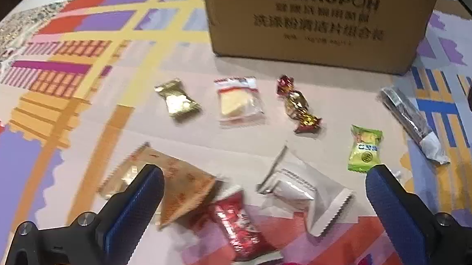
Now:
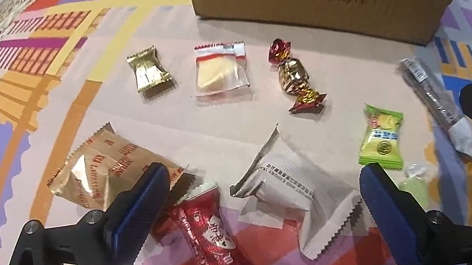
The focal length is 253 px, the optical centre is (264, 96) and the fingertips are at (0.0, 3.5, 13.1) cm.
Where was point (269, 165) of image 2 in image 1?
[283, 169]
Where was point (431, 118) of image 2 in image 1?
[405, 134]
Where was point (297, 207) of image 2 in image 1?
[305, 197]
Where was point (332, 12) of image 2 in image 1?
[326, 52]
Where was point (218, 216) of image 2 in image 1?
[244, 210]
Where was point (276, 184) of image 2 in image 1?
[289, 181]
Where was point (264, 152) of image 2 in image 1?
[278, 161]
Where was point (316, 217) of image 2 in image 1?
[318, 206]
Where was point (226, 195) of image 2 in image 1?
[250, 194]
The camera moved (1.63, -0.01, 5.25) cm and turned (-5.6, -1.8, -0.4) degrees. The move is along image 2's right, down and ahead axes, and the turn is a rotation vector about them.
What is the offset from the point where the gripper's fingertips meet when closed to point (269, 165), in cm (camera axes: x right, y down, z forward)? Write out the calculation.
In image 1: (283, 169)
Lens distortion: too large to triangulate
Depth by eye ≈ 12.4 cm
Right of the camera = (x - centre x) × depth / focal length = (269 - 264) × 12.4 / 253 = 0.2 cm
Down from the camera = (y - centre y) × depth / focal length = (165 - 96) × 12.4 / 253 = 3.4 cm
Offset = (right, down, depth) - fingertips = (0.2, 3.4, 12.4) - (0.0, 3.5, 13.1) = (0.2, -0.1, -0.7) cm
Between the fingers? yes
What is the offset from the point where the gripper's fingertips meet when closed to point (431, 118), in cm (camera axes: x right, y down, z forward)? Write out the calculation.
In image 1: (405, 134)
Lens distortion: too large to triangulate
Depth by eye ≈ 16.7 cm
Right of the camera ≈ 13.1 cm
Down from the camera ≈ 1.8 cm
Offset = (right, down, depth) - fingertips = (13.1, 1.8, 16.7) - (0.0, 3.5, 13.1) = (13.1, -1.7, 3.6) cm
Between the fingers? no
